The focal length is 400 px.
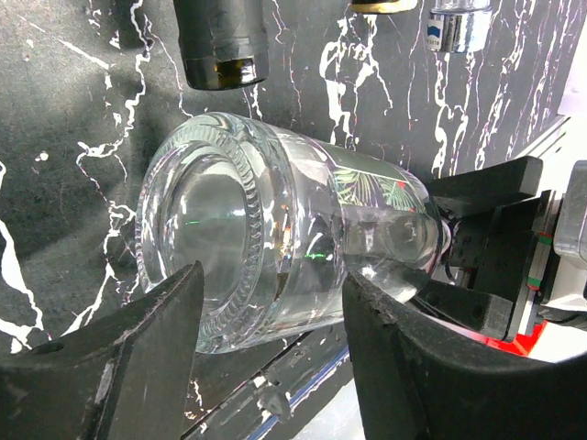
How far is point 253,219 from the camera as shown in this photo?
142 millimetres

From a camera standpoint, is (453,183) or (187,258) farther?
(453,183)

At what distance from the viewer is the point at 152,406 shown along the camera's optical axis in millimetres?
86

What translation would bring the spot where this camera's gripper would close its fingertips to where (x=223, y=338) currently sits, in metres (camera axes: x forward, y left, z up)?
(0.001, 0.018, -0.026)

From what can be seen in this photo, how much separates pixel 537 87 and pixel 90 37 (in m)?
0.557

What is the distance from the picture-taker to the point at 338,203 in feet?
0.557

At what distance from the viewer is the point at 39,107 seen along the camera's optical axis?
5.46 inches

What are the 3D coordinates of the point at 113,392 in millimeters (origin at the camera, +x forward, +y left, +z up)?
(66, 31, -29)

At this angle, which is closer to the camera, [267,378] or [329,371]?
[267,378]

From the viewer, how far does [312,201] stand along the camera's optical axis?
15.6 centimetres

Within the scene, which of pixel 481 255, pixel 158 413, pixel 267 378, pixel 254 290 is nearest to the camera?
pixel 158 413

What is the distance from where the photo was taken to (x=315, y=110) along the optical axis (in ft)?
0.795

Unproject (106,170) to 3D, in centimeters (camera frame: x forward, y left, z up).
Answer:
(16.4, 7.9, 2.1)

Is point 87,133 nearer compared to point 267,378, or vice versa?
point 87,133

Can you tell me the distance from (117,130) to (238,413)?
0.791 ft

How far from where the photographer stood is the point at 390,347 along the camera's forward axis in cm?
8.0

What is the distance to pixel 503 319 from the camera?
0.685 feet

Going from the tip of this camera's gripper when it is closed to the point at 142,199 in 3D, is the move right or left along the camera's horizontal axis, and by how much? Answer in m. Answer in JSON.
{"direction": "left", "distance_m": 0.057}

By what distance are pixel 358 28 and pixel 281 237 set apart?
164 mm

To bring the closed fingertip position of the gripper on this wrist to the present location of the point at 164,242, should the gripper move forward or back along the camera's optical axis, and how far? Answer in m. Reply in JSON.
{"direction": "forward", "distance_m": 0.019}

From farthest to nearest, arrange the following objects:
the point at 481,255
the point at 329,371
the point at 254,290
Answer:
the point at 329,371 > the point at 481,255 > the point at 254,290

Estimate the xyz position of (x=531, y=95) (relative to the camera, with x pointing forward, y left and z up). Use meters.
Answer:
(0.522, -0.306, 0.160)

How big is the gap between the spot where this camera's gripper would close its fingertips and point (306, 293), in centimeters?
2.0

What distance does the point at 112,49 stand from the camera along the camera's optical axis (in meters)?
0.149

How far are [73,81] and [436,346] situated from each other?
149mm

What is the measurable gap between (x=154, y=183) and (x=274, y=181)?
5.7 centimetres

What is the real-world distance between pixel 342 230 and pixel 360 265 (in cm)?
2.3
